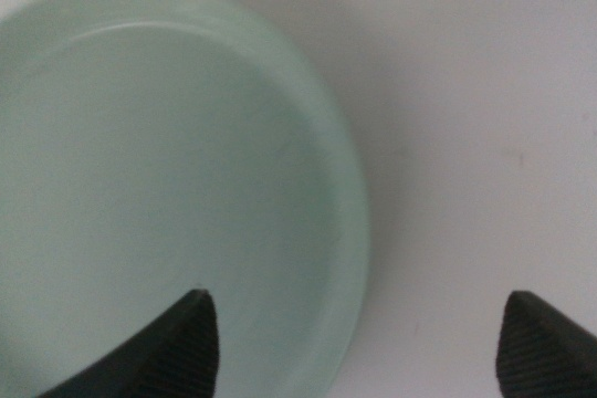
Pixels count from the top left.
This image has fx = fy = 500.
Quick one: in the hand's frame, is the pale green bowl @ [168, 182] up or down from the tool line, and how far? A rough figure will do.
Up: 8 millimetres.
Looking at the image, how far left or right of the fingertips is the pale green bowl @ [168, 182]? A rough figure will do.
Left: 70 millimetres.
Approach-axis distance from fingertips to the pale green bowl @ [168, 182], please. A rough figure will do.
88 millimetres.
